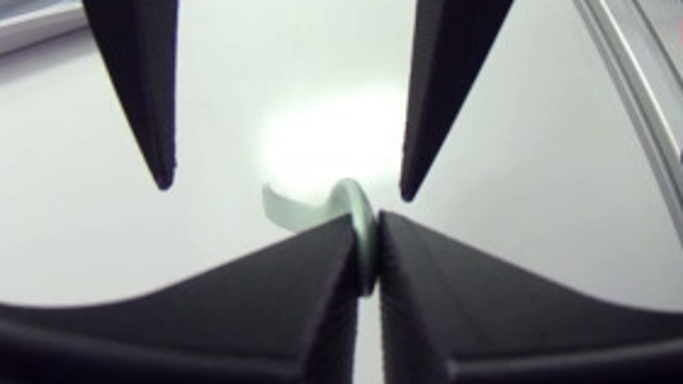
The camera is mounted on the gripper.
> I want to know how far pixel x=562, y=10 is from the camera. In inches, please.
14
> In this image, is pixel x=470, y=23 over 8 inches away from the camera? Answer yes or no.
No
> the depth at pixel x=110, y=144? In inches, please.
15
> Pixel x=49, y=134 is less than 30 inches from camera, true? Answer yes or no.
Yes
